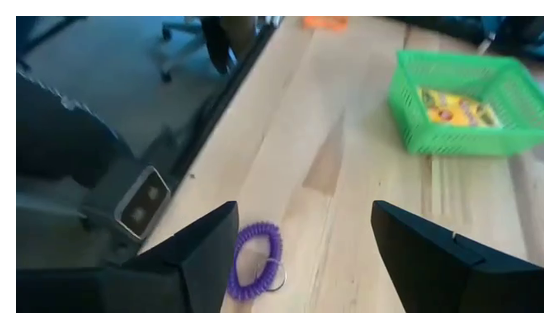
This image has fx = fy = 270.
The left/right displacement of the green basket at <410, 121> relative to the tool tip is 11.9 cm to the right.
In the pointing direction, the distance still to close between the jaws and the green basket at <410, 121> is 17.6 cm.
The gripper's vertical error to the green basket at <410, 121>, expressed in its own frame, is 0.1 cm up.
